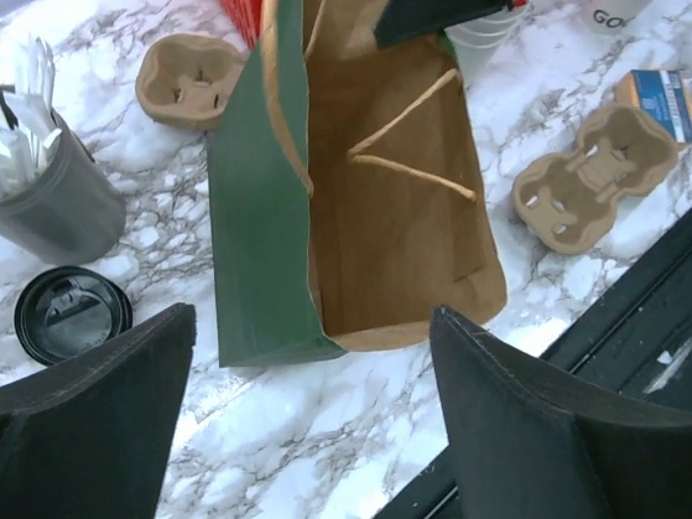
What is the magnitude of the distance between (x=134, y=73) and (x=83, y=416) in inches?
22.98

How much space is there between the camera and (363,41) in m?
0.33

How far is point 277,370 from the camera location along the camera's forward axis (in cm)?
48.1

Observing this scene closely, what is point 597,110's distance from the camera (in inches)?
22.20

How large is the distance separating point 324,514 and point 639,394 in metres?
0.34

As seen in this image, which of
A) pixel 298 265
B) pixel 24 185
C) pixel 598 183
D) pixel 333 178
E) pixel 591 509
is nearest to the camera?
pixel 591 509

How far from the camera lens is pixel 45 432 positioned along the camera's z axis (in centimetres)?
7.1

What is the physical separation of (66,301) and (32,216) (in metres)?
0.09

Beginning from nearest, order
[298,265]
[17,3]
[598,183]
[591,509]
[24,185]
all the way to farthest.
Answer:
[591,509], [298,265], [24,185], [598,183], [17,3]

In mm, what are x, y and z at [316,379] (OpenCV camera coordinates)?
(-30, 119, 483)

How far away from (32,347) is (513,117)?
22.66 inches

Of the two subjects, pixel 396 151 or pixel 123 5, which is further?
pixel 123 5

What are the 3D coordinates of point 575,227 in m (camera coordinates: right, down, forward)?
(0.255, -0.036, 0.546)

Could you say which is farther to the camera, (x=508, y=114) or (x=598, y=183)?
(x=508, y=114)

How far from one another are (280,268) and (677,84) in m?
0.59

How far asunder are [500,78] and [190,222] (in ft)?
1.38

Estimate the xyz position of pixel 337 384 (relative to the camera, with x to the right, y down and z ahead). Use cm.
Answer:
(-0.9, 12.4, 48.3)

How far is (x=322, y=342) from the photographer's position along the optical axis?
9.14 inches

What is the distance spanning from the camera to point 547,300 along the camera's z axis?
0.53 metres

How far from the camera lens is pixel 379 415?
478 millimetres

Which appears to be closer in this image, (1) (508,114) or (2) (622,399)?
(2) (622,399)

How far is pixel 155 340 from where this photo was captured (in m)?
0.12

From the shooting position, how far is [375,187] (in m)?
0.39
